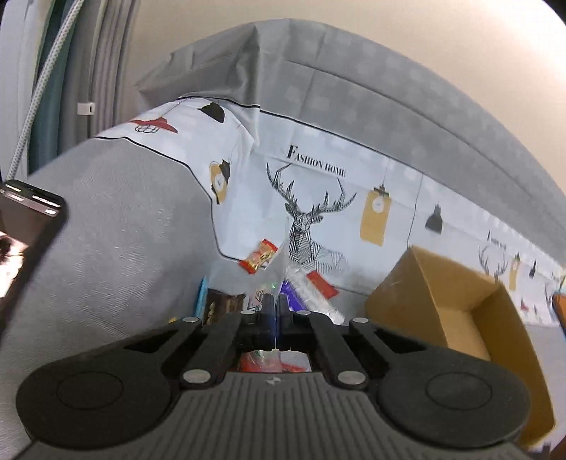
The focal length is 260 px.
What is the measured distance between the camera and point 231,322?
0.095 meters

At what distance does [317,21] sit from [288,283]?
0.663m

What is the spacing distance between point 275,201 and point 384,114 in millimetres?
314

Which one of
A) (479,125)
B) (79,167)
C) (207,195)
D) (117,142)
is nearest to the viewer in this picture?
(79,167)

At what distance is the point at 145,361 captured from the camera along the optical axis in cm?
6.1

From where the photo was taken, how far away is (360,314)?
1.337ft

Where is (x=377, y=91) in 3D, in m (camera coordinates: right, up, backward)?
(0.222, 0.318, -0.483)

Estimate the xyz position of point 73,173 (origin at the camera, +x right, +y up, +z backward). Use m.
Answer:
(-0.181, 0.056, -0.178)

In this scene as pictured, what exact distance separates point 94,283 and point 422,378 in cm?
18.2

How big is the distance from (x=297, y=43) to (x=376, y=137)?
270 millimetres

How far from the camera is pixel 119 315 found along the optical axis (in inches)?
6.06

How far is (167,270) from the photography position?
225 mm

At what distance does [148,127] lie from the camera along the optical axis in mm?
297

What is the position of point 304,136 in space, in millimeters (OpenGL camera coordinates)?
(58, 206, -513)

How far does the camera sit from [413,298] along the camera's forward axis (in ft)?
1.022

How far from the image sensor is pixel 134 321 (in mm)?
169

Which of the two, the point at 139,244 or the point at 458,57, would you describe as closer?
the point at 139,244

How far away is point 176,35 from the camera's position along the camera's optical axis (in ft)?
1.849

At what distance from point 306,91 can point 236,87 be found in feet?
0.475

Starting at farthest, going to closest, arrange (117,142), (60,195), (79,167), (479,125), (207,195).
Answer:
(479,125) → (207,195) → (117,142) → (79,167) → (60,195)

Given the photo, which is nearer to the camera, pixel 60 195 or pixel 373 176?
pixel 60 195

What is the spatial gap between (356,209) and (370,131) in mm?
177

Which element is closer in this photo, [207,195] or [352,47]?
[207,195]
